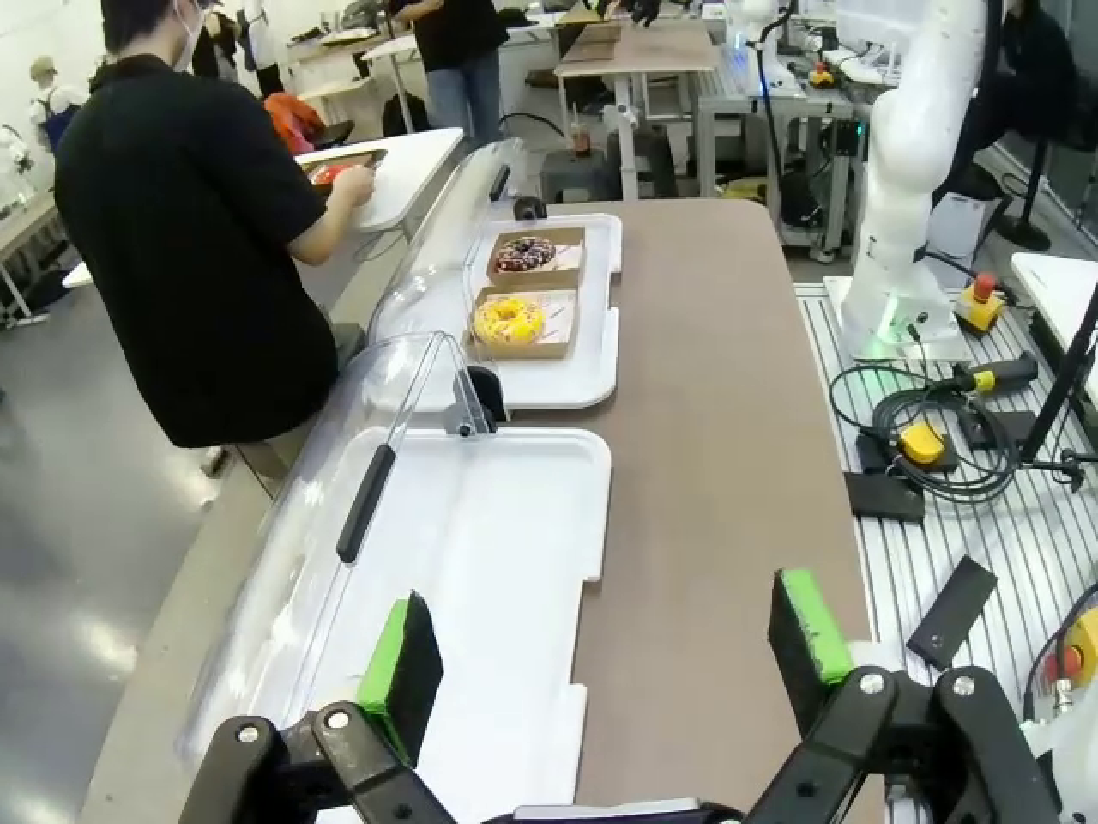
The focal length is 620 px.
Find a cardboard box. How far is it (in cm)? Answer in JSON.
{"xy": [561, 270], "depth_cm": 86.8}
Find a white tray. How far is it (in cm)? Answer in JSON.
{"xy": [498, 536], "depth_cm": 59.0}
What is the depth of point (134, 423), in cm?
229.6
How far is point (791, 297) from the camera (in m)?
0.819
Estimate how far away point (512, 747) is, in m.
0.445
